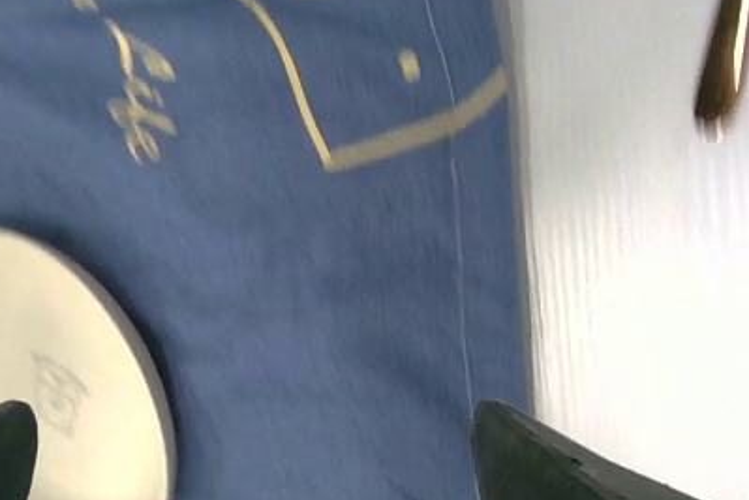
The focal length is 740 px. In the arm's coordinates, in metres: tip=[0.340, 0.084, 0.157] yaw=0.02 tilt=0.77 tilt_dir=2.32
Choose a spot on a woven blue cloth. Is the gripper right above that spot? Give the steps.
Woven blue cloth: pixel (243, 109)
Where the gripper would land: (468, 267)
Gap right in the image ~ -0.094 m
Gap up in the image ~ 0.050 m
Image right, in the arm's axes = (cos(yaw), sin(yaw)) = (cos(0.02), sin(0.02)) = (1.000, 0.020)
Image up, in the arm's axes = (-sin(yaw), cos(yaw)) = (-0.020, 1.000)
Move = gap right * image right + gap up * image up = -0.094 * (1.000, 0.020) + 0.050 * (-0.020, 1.000) = (-0.095, 0.048) m
Target = tip + move = (0.340, 0.084) + (-0.095, 0.048) = (0.245, 0.132) m
Distance to move = sqrt((-0.095)**2 + 0.048**2) = 0.106 m
Lined up (within 0.02 m)? 0.106 >= 0.02, so no
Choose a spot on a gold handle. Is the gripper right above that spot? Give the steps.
Gold handle: pixel (727, 59)
Where the gripper would land: (468, 267)
Gap right in the image ~ 0.068 m
Gap up in the image ~ 0.070 m
Image right, in the arm's axes = (cos(yaw), sin(yaw)) = (cos(0.02), sin(0.02)) = (1.000, 0.020)
Image up, in the arm's axes = (-sin(yaw), cos(yaw)) = (-0.020, 1.000)
Move = gap right * image right + gap up * image up = 0.068 * (1.000, 0.020) + 0.070 * (-0.020, 1.000) = (0.067, 0.071) m
Target = tip + move = (0.340, 0.084) + (0.067, 0.071) = (0.407, 0.155) m
Distance to move = sqrt(0.067**2 + 0.071**2) = 0.098 m
Lined up (within 0.02 m)? 0.098 >= 0.02, so no
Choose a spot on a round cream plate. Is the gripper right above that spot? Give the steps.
Round cream plate: pixel (10, 322)
Where the gripper would land: (468, 267)
Gap right in the image ~ -0.253 m
Gap up in the image ~ -0.071 m
Image right, in the arm's axes = (cos(yaw), sin(yaw)) = (cos(0.02), sin(0.02)) = (1.000, 0.020)
Image up, in the arm's axes = (-sin(yaw), cos(yaw)) = (-0.020, 1.000)
Move = gap right * image right + gap up * image up = -0.253 * (1.000, 0.020) + (-0.071) * (-0.020, 1.000) = (-0.252, -0.076) m
Target = tip + move = (0.340, 0.084) + (-0.252, -0.076) = (0.088, 0.008) m
Distance to move = sqrt((-0.252)**2 + (-0.076)**2) = 0.263 m
Lined up (within 0.02 m)? 0.263 >= 0.02, so no
